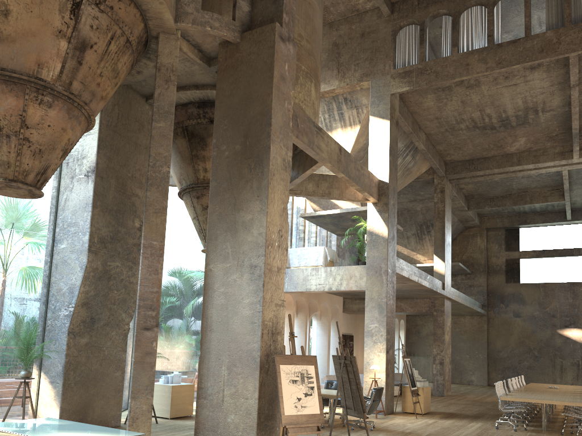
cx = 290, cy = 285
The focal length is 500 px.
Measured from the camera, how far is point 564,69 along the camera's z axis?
13.4 metres

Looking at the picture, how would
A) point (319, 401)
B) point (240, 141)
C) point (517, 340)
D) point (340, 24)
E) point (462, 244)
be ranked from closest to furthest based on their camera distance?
point (319, 401)
point (240, 141)
point (340, 24)
point (517, 340)
point (462, 244)

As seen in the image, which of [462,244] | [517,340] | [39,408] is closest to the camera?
[39,408]

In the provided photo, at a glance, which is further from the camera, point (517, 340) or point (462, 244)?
point (462, 244)

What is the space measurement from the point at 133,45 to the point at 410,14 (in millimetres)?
9551

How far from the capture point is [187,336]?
50905mm

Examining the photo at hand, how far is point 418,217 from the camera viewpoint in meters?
25.5

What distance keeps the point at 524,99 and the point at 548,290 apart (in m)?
14.3

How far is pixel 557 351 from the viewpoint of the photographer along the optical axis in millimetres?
25831

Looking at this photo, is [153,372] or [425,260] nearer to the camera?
[153,372]

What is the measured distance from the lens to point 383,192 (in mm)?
13673

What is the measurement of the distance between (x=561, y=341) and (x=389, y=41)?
1888 centimetres

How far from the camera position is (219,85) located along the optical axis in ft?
25.9

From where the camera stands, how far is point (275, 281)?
7.26m

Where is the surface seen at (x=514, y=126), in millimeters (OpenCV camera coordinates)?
(7545, -5370, 16894)

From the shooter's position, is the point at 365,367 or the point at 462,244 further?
the point at 462,244

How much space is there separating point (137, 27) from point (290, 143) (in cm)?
276

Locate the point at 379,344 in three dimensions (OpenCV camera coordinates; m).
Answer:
(2.33, 1.55, 13.18)

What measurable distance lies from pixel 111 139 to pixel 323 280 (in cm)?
743

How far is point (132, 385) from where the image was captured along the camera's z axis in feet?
22.9

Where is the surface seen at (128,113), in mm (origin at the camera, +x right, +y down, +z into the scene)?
(-3090, -3272, 9512)

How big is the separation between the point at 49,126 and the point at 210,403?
440 cm

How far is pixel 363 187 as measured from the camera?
12.7 meters
